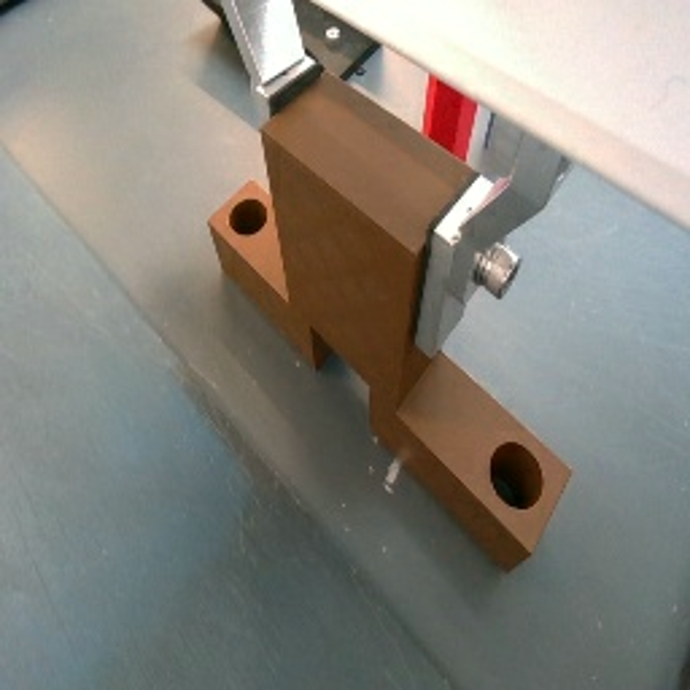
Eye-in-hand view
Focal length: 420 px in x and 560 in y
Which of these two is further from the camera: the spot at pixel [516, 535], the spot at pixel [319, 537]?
The spot at pixel [319, 537].

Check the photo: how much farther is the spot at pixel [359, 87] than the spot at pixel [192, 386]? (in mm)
99 mm.

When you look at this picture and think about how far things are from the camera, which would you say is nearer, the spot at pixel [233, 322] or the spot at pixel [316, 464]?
The spot at pixel [316, 464].

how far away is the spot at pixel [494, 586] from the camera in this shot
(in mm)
169 mm.

